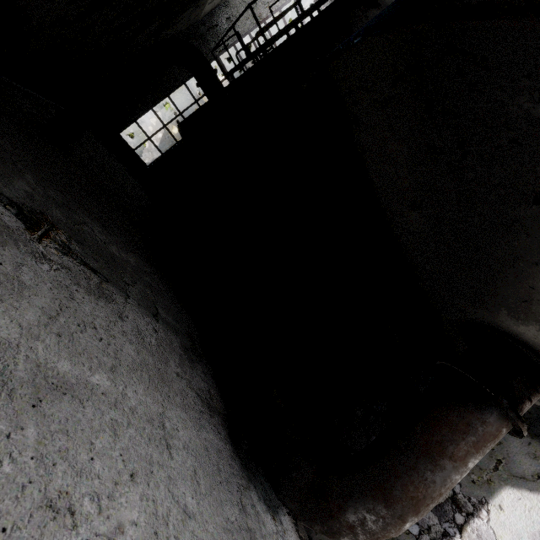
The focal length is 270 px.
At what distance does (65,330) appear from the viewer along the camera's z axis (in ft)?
7.36

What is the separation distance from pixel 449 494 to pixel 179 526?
266cm

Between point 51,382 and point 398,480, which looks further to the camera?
point 398,480

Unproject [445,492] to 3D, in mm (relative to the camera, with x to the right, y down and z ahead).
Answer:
(1353, 1718, 2086)

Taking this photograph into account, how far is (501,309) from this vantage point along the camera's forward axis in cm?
206

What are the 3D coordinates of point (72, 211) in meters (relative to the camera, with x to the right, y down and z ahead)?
(-3.14, -0.93, 4.30)

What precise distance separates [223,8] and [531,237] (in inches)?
867

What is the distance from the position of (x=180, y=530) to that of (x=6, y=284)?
217 cm

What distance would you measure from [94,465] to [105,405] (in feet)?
1.53

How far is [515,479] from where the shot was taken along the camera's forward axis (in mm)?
2588

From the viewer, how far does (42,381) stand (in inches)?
68.4

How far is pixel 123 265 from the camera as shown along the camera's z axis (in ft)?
14.6

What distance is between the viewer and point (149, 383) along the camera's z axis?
2.69 m

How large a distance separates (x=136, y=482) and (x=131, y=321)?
6.15 ft

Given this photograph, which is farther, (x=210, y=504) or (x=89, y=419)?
(x=210, y=504)

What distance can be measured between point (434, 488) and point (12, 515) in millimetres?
2599

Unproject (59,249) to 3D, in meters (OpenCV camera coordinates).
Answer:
(-2.42, -0.24, 3.11)

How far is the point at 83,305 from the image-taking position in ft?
8.89

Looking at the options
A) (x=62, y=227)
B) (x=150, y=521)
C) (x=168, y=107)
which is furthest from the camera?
(x=168, y=107)

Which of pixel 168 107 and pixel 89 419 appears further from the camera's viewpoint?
pixel 168 107

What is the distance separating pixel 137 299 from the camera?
12.8 ft

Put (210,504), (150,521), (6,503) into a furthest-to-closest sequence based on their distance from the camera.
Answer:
1. (210,504)
2. (150,521)
3. (6,503)

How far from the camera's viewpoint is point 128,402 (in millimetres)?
2248
